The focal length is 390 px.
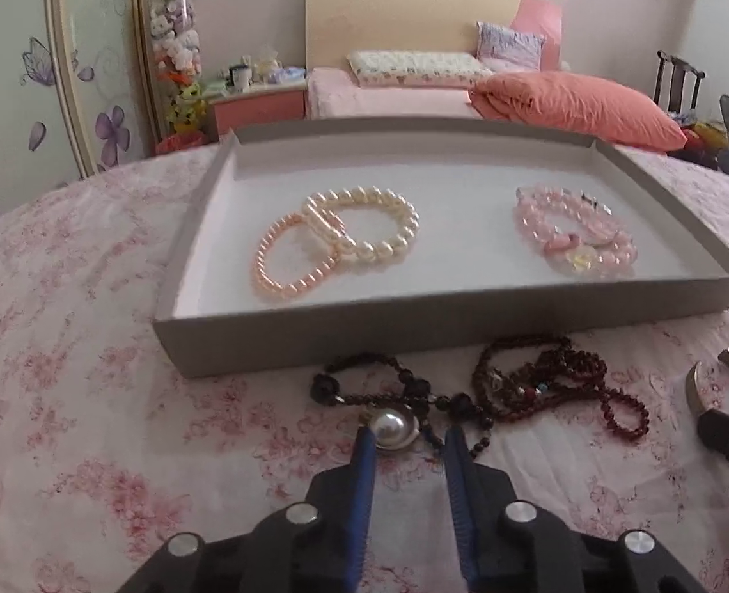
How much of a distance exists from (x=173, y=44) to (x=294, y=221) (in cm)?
195.4

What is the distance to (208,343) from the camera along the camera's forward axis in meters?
0.14

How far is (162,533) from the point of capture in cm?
10.5

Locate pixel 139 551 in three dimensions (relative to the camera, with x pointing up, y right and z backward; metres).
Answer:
(-0.084, -0.082, -0.098)

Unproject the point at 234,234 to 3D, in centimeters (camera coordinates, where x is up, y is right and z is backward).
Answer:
(3.8, -7.8, -22.6)

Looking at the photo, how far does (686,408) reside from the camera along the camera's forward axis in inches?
5.23

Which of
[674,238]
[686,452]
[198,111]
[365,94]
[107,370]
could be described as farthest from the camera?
[198,111]

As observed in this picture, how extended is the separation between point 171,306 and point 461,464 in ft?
0.40

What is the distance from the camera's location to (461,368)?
0.15 meters

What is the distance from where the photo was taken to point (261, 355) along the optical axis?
0.485ft

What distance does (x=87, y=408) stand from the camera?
141 mm

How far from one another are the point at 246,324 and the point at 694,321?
0.24m

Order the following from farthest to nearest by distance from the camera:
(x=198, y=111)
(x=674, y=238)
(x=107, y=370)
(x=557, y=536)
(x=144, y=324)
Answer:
(x=198, y=111) → (x=674, y=238) → (x=144, y=324) → (x=107, y=370) → (x=557, y=536)

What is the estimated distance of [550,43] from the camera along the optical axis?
1.83 meters

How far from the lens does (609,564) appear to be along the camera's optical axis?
2.12 inches

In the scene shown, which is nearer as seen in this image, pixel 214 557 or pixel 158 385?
pixel 214 557

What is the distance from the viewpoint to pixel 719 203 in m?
0.32

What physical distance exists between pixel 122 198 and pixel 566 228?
1.136 ft

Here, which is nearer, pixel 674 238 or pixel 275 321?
pixel 275 321

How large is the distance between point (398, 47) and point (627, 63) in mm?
1745

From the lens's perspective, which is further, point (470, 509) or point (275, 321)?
point (275, 321)

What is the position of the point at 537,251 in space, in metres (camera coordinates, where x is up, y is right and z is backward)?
(0.029, 0.100, -0.214)

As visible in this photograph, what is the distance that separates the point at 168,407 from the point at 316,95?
5.509ft
